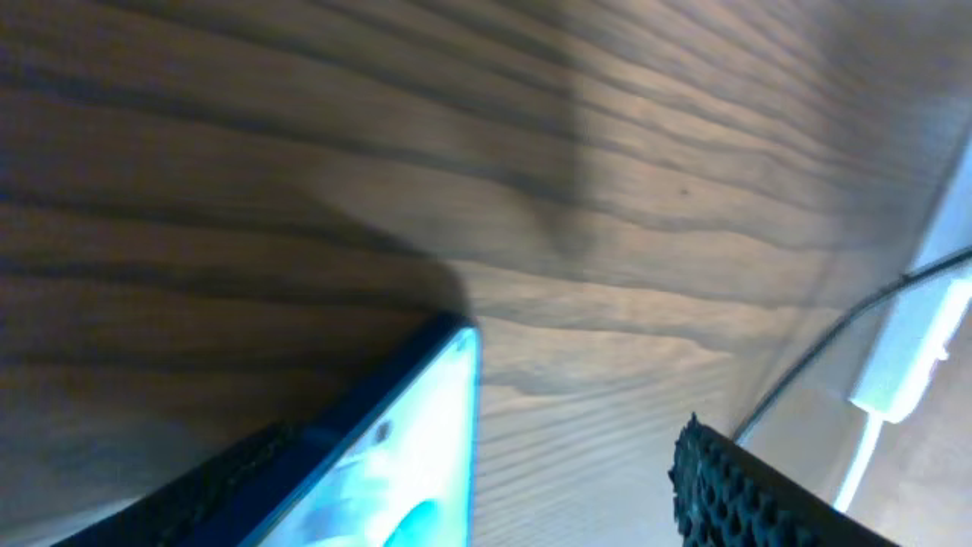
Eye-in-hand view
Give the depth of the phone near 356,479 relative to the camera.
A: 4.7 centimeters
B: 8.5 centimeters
B: 8.5 centimeters
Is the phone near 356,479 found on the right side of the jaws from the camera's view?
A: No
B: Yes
A: No
